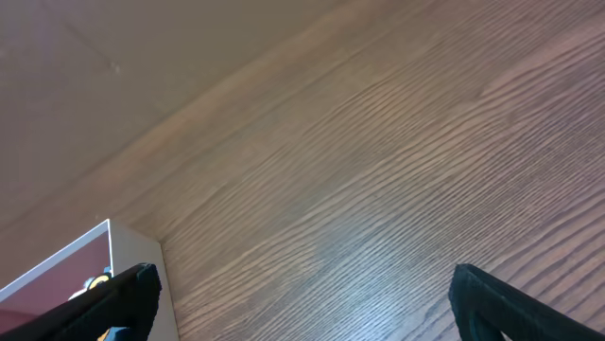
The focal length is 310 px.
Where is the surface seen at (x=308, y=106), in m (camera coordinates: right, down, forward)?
(0.014, -0.099, 0.486)

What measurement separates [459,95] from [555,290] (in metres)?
0.243

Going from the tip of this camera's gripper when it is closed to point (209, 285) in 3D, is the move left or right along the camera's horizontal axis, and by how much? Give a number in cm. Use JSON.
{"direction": "left", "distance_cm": 11.2}

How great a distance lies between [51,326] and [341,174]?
35.3 centimetres

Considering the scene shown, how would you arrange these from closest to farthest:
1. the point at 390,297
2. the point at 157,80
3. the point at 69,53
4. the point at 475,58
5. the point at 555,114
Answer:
the point at 390,297, the point at 555,114, the point at 475,58, the point at 69,53, the point at 157,80

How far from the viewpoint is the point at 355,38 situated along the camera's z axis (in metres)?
0.536

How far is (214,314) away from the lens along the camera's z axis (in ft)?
1.171

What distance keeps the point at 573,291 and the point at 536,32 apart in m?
0.334

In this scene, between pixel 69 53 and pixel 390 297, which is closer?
pixel 390 297

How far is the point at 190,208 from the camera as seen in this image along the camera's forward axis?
460 millimetres

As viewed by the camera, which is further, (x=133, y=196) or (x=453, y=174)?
(x=133, y=196)

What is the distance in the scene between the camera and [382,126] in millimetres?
414

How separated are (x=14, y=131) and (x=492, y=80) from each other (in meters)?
0.744

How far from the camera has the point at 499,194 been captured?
0.315 metres

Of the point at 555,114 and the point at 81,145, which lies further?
the point at 81,145

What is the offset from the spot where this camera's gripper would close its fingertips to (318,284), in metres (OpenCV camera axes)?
(0.020, 0.090, 0.238)

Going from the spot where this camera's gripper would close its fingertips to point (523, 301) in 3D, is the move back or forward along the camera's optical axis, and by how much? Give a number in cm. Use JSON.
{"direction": "back", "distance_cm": 2.8}

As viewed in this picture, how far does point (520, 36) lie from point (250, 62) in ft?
1.475

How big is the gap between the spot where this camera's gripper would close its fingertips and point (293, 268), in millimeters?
269

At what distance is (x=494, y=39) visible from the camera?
0.425 m

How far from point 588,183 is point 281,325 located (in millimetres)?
335

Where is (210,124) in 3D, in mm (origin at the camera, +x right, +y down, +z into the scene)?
(-161, -81, 554)

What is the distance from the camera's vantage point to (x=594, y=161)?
0.300 metres

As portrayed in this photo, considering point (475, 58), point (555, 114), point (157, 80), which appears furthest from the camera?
point (157, 80)

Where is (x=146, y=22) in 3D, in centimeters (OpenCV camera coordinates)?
(-25.1, -24.1, 50.0)

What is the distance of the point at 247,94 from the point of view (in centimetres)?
56.3

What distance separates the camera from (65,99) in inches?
20.47
